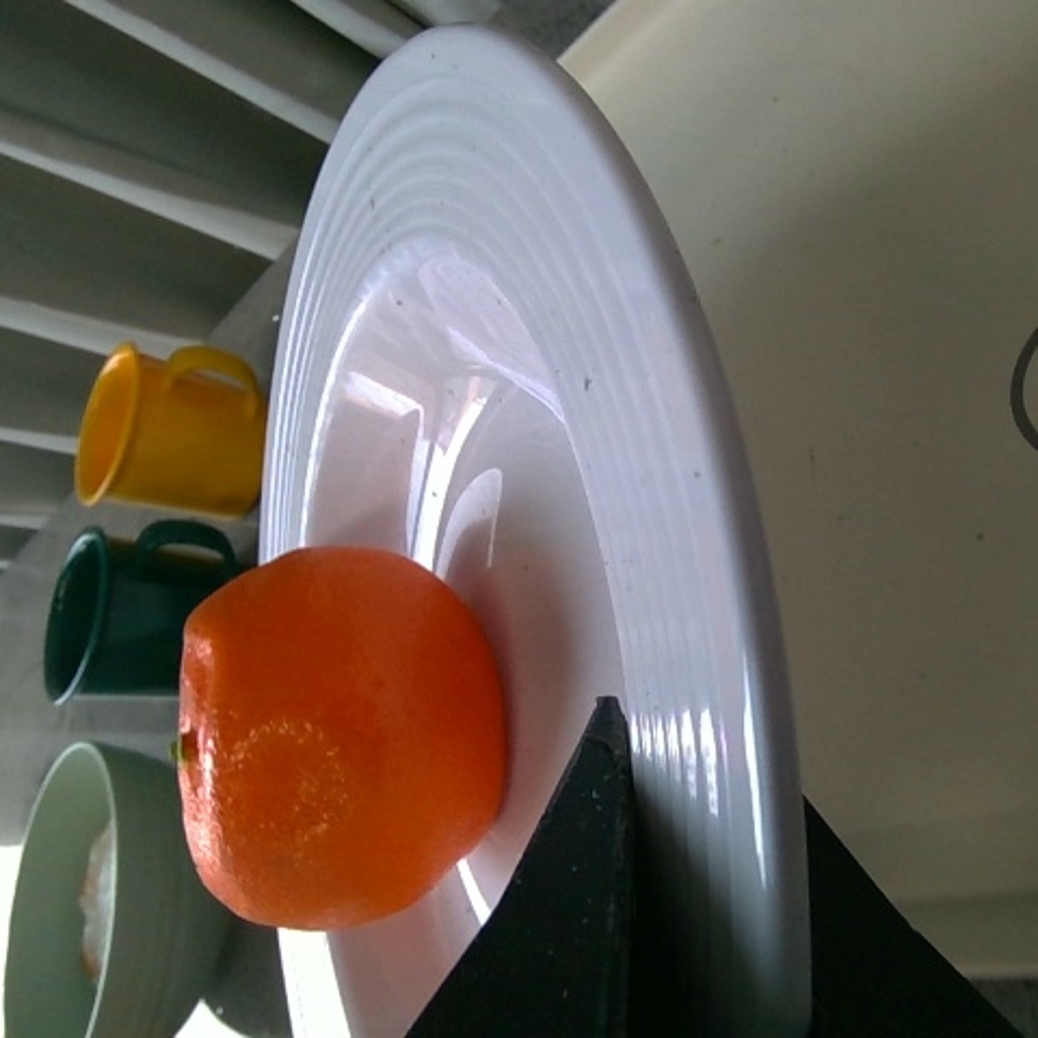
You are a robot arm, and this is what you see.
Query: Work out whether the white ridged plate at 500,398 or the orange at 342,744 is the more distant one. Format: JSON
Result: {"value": "white ridged plate"}
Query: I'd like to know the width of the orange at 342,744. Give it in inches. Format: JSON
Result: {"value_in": 2.2}
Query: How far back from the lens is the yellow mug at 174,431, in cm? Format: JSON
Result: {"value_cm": 38.1}
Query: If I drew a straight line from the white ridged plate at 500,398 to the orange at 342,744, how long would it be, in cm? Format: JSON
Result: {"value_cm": 6.7}
